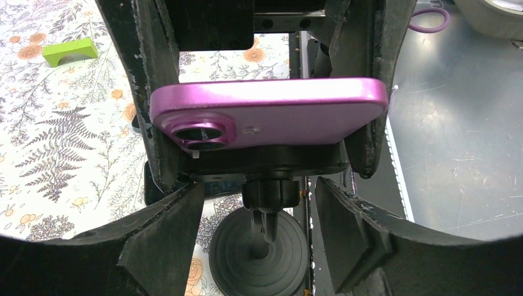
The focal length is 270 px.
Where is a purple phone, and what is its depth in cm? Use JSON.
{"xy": [238, 114], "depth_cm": 7.6}
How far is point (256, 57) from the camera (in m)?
0.478
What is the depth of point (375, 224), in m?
0.080
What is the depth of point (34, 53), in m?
0.472
